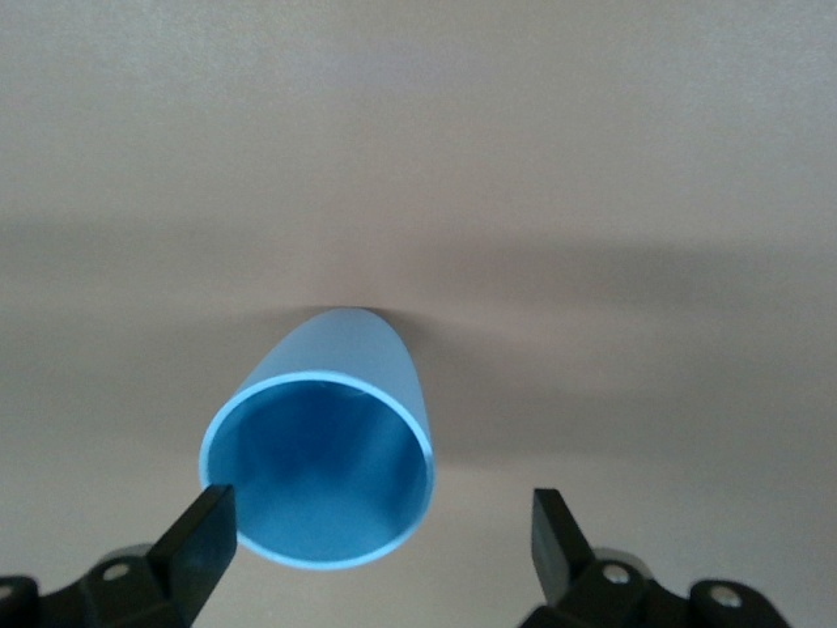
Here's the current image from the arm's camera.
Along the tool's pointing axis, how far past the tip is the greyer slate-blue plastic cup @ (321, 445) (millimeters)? 72 millimeters forward.
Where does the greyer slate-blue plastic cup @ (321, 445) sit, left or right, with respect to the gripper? Easy: left.
